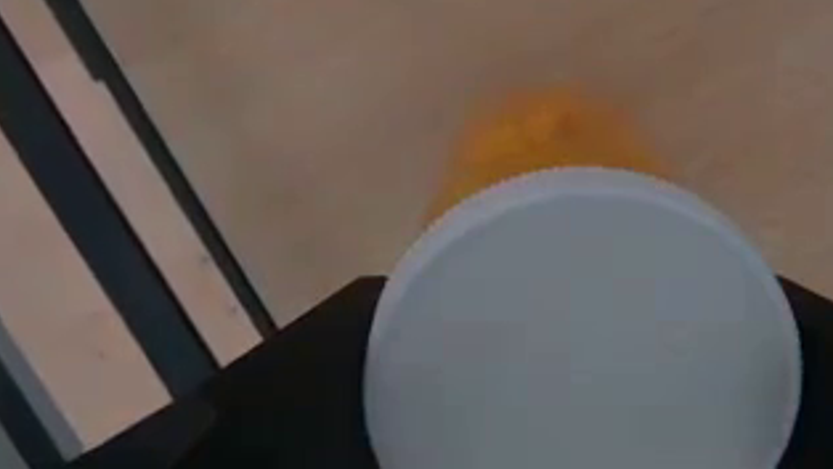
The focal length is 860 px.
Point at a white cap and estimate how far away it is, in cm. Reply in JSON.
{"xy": [582, 388], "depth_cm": 8.5}
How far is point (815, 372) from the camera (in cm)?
8.6
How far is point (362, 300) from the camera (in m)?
0.099
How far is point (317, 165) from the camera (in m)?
0.170
